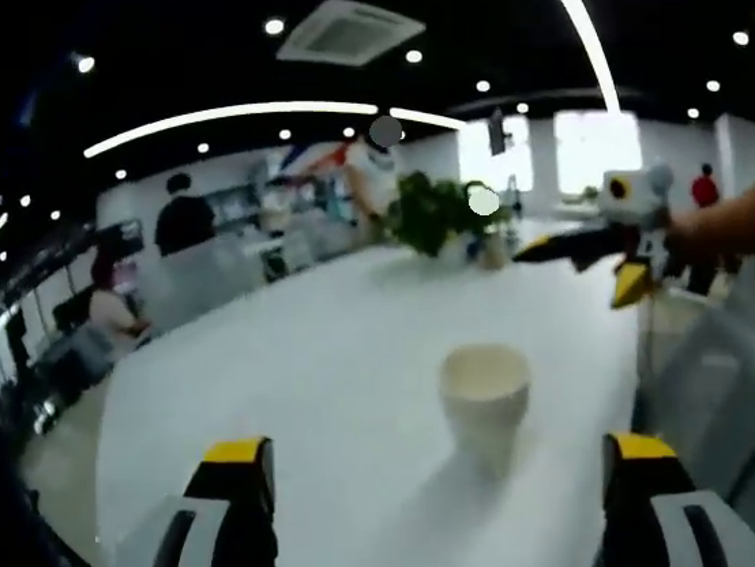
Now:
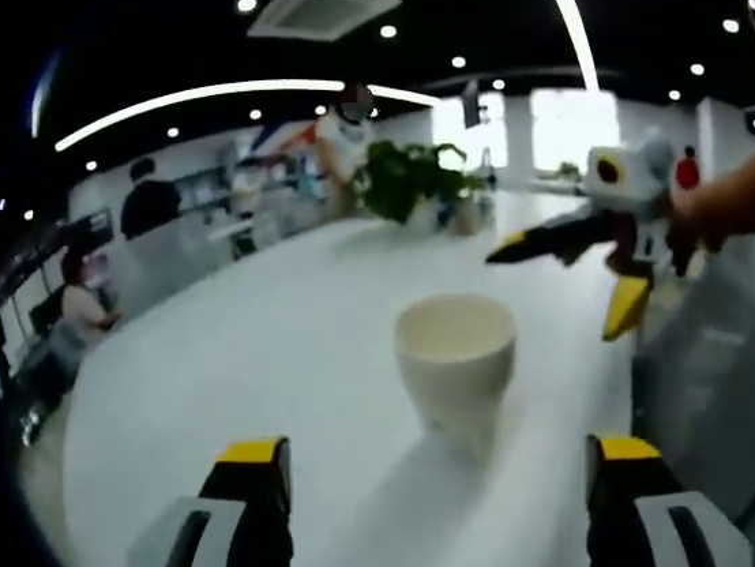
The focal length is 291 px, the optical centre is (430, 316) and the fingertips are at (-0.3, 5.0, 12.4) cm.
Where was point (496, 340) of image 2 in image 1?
[514, 383]
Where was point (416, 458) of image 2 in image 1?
[443, 476]
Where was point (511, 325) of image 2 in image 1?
[527, 369]
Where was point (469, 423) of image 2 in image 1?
[492, 445]
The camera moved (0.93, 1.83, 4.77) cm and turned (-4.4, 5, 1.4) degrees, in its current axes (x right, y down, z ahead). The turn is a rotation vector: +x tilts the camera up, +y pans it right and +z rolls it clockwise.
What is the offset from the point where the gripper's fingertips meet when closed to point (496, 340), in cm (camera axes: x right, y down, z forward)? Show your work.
In image 1: (514, 383)
Lens distortion: too large to triangulate
Estimated depth ≈ 15.8 cm
Right of the camera = (x - centre x) · depth / focal length = (496 - 430) · 15.8 / 291 = 3.6 cm
Down from the camera = (y - centre y) · depth / focal length = (340 - 316) · 15.8 / 291 = 1.3 cm
From the fingertips = (right, down, depth) - fingertips = (3.6, 1.3, 15.8) - (-0.3, 5.0, 12.4) = (3.9, -3.7, 3.4) cm
Between the fingers? no
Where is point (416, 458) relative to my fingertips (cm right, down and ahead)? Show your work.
In image 1: (443, 476)
Lens distortion: too large to triangulate
Estimated depth ≈ 21.3 cm
Right of the camera ≈ -1.1 cm
Down from the camera ≈ 11.4 cm
From the fingertips = (right, down, depth) - fingertips = (-1.1, 11.4, 21.3) - (-0.3, 5.0, 12.4) = (-0.8, 6.4, 8.9) cm
Between the fingers? no
